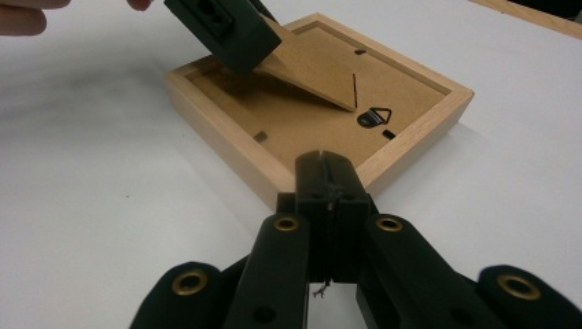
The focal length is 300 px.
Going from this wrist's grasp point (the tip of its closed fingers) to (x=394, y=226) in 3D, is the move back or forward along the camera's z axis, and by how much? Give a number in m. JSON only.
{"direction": "back", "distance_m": 0.039}

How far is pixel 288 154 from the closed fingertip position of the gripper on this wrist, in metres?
0.019

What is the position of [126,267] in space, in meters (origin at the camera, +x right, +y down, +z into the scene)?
(-0.069, 0.044, 0.125)

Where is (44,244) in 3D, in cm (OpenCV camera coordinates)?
(-10.9, 3.5, 13.1)

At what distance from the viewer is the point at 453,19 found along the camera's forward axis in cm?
27.6

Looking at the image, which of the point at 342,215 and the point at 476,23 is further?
the point at 476,23

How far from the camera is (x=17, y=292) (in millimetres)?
118

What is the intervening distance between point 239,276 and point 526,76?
0.852 ft

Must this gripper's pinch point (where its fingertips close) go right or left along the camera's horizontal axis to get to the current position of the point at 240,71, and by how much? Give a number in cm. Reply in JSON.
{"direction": "left", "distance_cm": 2.9}

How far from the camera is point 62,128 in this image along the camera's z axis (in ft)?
0.576

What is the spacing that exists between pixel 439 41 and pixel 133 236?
266 mm

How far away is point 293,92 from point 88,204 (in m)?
0.116

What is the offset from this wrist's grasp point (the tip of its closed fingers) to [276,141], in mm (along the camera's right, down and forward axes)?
(-15, -19, 25)

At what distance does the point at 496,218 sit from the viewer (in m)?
0.144

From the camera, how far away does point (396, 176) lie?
0.481 ft

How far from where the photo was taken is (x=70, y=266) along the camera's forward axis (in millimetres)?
125

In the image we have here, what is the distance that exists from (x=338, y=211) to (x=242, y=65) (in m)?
0.074

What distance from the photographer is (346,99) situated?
5.91 inches

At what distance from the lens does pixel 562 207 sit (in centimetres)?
14.9

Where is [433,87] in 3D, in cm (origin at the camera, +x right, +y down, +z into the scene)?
(7.9, -4.3, 16.3)

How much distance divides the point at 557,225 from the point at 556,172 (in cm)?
3.7

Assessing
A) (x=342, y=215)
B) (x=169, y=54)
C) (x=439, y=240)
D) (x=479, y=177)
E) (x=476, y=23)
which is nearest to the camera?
(x=342, y=215)

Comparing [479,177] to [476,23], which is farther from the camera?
[476,23]

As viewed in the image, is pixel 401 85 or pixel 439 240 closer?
pixel 439 240

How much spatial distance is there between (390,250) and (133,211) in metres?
0.124

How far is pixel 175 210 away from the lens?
14.3 centimetres

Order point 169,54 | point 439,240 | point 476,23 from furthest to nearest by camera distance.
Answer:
1. point 476,23
2. point 169,54
3. point 439,240
